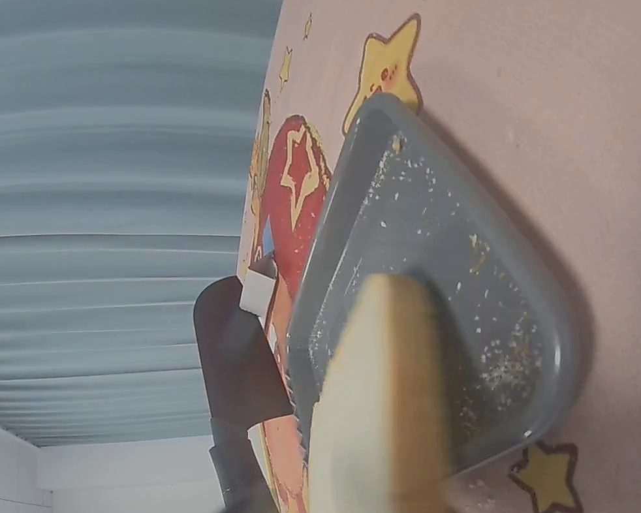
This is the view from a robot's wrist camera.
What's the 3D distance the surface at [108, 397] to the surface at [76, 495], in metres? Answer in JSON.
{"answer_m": 2.049}

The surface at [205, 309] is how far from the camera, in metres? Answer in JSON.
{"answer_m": 0.294}

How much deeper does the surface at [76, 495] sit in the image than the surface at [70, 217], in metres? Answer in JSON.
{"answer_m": 1.691}

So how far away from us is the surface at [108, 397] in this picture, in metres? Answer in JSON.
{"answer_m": 2.083}

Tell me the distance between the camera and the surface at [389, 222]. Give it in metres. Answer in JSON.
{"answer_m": 0.112}

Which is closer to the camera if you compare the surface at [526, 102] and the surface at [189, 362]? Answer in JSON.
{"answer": "surface at [526, 102]"}

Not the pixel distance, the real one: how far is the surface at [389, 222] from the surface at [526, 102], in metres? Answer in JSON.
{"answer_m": 0.056}

